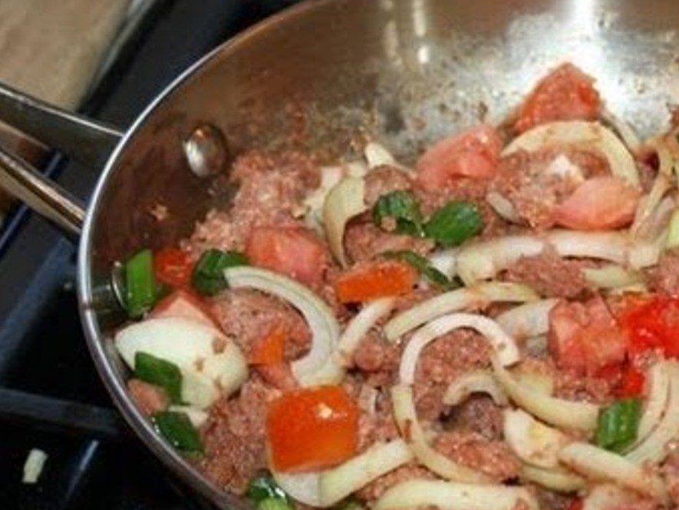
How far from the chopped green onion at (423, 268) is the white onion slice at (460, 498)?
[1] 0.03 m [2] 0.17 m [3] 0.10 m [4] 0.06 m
3
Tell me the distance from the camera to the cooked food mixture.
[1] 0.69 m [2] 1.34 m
1
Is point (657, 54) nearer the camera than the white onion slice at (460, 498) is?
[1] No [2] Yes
1
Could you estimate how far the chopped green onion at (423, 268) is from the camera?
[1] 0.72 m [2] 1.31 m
1
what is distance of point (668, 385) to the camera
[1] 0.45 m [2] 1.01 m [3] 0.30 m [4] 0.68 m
4
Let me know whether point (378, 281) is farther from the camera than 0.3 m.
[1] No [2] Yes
2
